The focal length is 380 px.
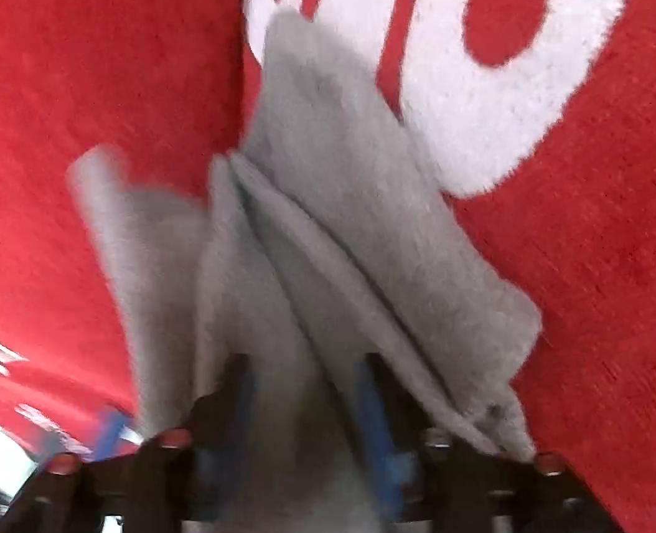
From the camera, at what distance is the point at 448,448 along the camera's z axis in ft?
0.258

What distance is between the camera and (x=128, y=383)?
0.383 meters

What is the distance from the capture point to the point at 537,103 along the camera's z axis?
6.5 cm

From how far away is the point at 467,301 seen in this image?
0.309 ft

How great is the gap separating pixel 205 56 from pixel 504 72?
7.18 inches

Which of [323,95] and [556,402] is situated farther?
[323,95]

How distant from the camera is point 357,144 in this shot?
0.117 m

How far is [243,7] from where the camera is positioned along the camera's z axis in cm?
19.1

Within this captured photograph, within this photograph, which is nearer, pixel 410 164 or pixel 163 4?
pixel 410 164

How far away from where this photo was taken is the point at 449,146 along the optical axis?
0.302 feet

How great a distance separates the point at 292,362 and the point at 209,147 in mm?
169

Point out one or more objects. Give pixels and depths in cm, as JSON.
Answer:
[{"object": "cloth", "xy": [314, 243], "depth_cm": 13.3}]

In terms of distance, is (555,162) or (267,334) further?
(267,334)

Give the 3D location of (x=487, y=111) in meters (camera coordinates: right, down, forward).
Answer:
(0.037, -0.035, 0.077)

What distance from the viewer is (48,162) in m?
0.183

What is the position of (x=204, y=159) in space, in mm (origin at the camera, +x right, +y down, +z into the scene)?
(-83, -72, 243)

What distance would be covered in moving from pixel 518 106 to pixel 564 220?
0.026 m

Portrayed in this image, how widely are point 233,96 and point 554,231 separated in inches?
8.71
